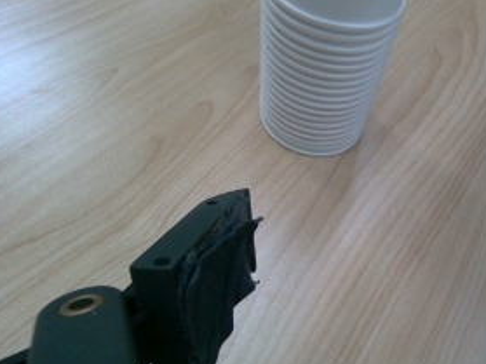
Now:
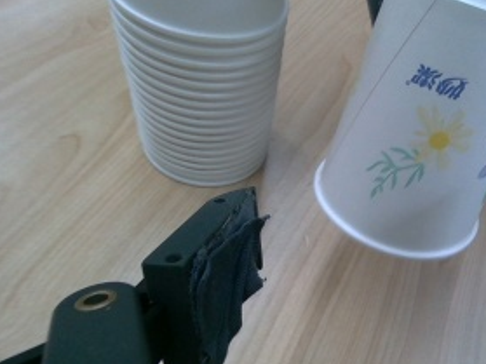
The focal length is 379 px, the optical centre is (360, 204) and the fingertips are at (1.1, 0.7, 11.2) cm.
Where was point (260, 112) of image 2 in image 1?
[365, 94]
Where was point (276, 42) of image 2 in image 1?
[390, 34]
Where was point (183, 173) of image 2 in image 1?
[293, 141]
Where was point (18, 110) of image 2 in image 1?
[168, 79]
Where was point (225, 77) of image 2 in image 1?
[345, 60]
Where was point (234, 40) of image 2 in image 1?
[358, 29]
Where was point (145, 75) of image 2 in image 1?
[279, 53]
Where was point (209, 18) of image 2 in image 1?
[342, 9]
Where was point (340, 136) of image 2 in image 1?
[427, 123]
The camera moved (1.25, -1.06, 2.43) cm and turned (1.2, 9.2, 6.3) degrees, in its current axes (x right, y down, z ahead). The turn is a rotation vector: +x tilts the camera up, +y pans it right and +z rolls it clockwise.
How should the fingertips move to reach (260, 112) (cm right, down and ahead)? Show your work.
In image 1: (365, 94)
Lens distortion: small
With the camera's turn undone = (365, 94) rotated by (-1.2, -9.2, -6.3) degrees = (292, 105)
Parallax in x = 292 − 260 = 32 px
Pixels from centre = 292 − 360 = -68 px
Depth = (focal length × move right − pixels from centre × move ahead) ÷ parallax = (379 × 1.25 − (-68) × 2.43) ÷ 32 = (473.75 − (-165.24)) ÷ 32 = 638.99 ÷ 32 = 20.0 cm
Right of the camera = (x − centre x) × depth ÷ focal length = (260 − 360) × 20.0 ÷ 379 = -5.3 cm
Down from the camera = (y − centre y) × depth ÷ focal length = (112 − 204) × 20.0 ÷ 379 = -4.9 cm
From the fingertips = (right, down, depth) − fingertips = (-5.3, -4.9, 20.0) − (1.1, 0.7, 11.2) = (-6.4, -5.6, 8.8) cm
Is that point where the fingertips would close? no
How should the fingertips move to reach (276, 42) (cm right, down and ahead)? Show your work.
In image 1: (390, 34)
Lens distortion: small
With the camera's turn undone = (390, 34) rotated by (-1.2, -9.2, -6.3) degrees = (311, 44)
Parallax in x = 311 − 276 = 35 px
Pixels from centre = 311 − 360 = -49 px
Depth = (focal length × move right − pixels from centre × move ahead) ÷ parallax = (379 × 1.25 − (-49) × 2.43) ÷ 35 = (473.75 − (-119.07)) ÷ 35 = 592.82 ÷ 35 = 16.9 cm
Right of the camera = (x − centre x) × depth ÷ focal length = (276 − 360) × 16.9 ÷ 379 = -3.7 cm
Down from the camera = (y − centre y) × depth ÷ focal length = (42 − 204) × 16.9 ÷ 379 = -7.2 cm
From the fingertips = (right, down, depth) − fingertips = (-3.7, -7.2, 16.9) − (1.1, 0.7, 11.2) = (-4.8, -7.9, 5.7) cm
Is that point where the fingertips would close? no
